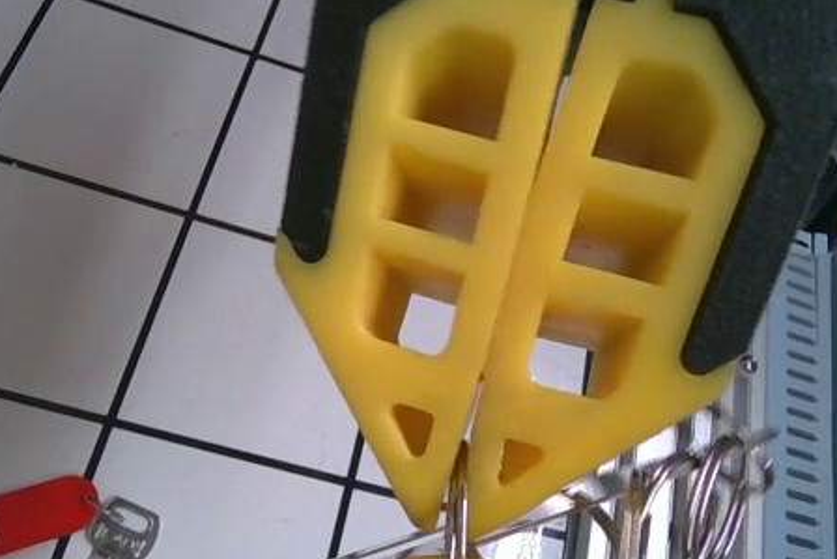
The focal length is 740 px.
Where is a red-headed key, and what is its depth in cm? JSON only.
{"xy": [12, 520], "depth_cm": 27.2}
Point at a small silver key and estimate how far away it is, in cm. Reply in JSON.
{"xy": [120, 543], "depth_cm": 28.0}
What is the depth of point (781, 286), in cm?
41.2
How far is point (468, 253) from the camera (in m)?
0.078
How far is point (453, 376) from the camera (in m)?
0.081
